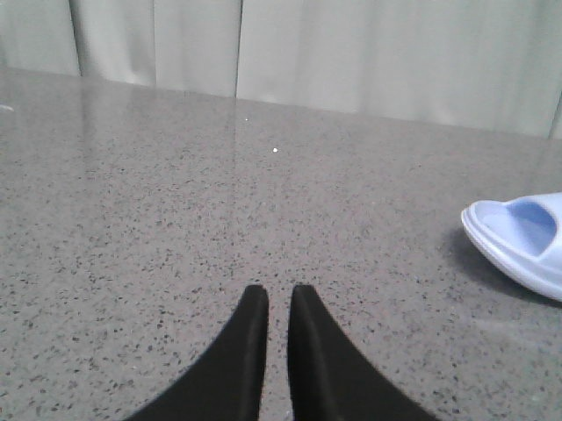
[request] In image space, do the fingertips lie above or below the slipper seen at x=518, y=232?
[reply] In the image, the fingertips are below the slipper seen at x=518, y=232.
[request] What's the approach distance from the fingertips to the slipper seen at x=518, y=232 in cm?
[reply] About 17.1 cm along the axis.
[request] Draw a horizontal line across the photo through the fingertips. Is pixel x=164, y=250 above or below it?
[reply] In the photo, pixel x=164, y=250 is above the fingertips.
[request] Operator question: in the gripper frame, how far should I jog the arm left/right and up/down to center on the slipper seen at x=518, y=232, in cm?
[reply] You'd move 16.5 cm right and 5.9 cm down.
